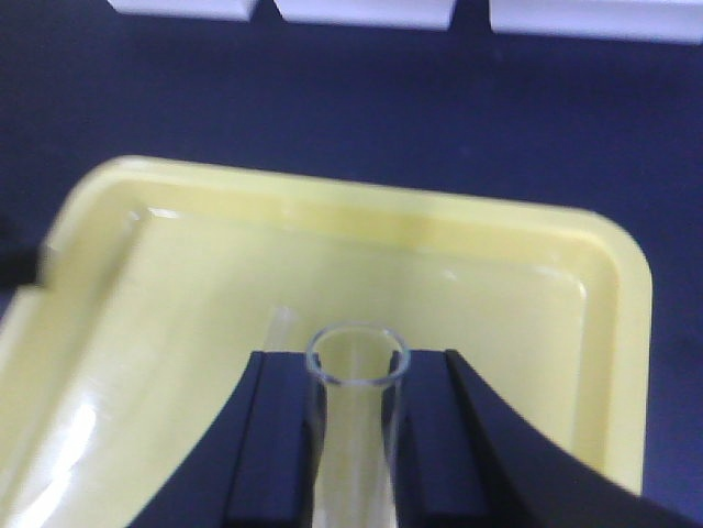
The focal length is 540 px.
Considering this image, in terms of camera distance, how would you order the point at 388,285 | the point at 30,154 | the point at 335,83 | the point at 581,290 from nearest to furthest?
the point at 581,290 < the point at 388,285 < the point at 335,83 < the point at 30,154

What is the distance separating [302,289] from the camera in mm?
316

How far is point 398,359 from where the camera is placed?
10.6cm

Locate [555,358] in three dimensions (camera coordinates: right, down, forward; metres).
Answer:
(0.101, 0.054, 0.271)

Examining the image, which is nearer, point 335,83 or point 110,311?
point 110,311

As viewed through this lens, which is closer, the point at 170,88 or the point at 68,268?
the point at 68,268

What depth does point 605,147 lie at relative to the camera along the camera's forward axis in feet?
1.033

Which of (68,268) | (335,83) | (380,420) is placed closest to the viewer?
(380,420)

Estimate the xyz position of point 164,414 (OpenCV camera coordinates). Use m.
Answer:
(-0.104, 0.091, 0.303)

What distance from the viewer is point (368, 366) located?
10.9 cm

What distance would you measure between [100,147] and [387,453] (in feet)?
1.207

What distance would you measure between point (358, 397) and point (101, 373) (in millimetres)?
267

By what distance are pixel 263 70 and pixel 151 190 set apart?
0.124 meters

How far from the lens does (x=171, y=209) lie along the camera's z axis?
35.6 cm

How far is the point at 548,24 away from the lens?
349 millimetres

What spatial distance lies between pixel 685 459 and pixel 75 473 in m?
0.305

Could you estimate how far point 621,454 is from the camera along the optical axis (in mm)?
222

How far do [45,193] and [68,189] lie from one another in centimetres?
1.8

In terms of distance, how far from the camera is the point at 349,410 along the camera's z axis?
0.105 meters

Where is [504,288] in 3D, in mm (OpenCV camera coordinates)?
(82, 21, 291)

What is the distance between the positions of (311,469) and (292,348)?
0.718 feet

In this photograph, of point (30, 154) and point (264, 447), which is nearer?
point (264, 447)

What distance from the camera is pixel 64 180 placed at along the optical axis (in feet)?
1.284
